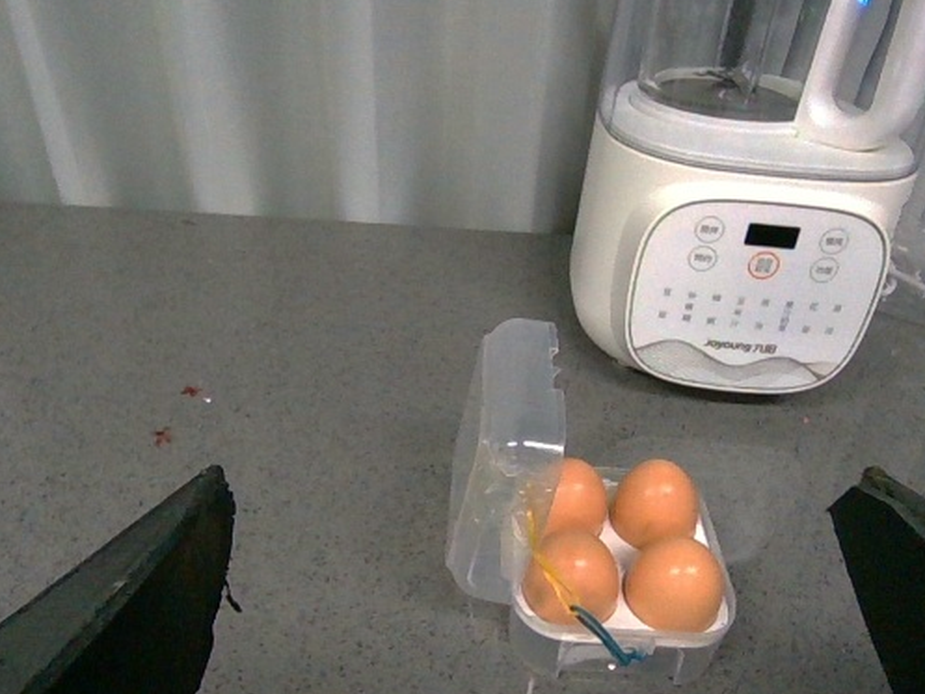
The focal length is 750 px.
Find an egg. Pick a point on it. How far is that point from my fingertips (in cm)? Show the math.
Where the fingertips would meet: pixel (533, 495), depth ≈ 10.2 cm
Egg: pixel (674, 587), depth ≈ 31.3 cm
Ahead = object depth - fingertip depth = 31.3 - 10.2 = 21.1 cm
Right of the fingertips ≈ 7.8 cm
Down from the fingertips ≈ 8.3 cm
Distance = √(ahead² + right² + down²) = √(21.1² + 7.8² + 8.3²) = 24.0 cm
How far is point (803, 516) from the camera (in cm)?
42.3
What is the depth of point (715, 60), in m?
0.522
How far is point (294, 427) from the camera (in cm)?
46.9
